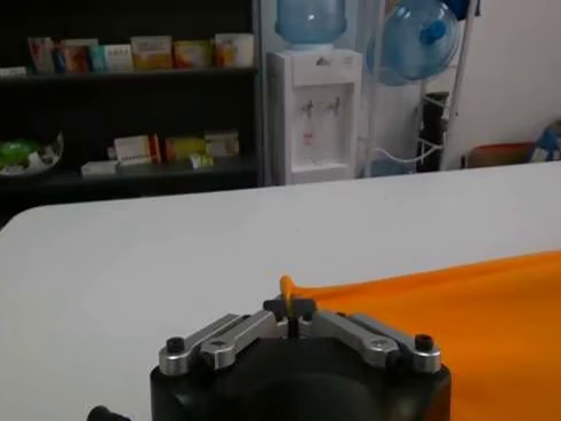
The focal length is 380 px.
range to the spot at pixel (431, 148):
5.9 feet.
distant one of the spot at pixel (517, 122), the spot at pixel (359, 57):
The spot at pixel (517, 122).
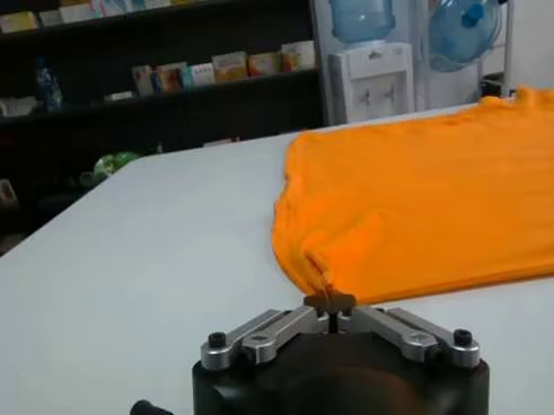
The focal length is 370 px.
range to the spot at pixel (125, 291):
0.9 feet.
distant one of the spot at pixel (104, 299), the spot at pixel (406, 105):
The spot at pixel (406, 105).
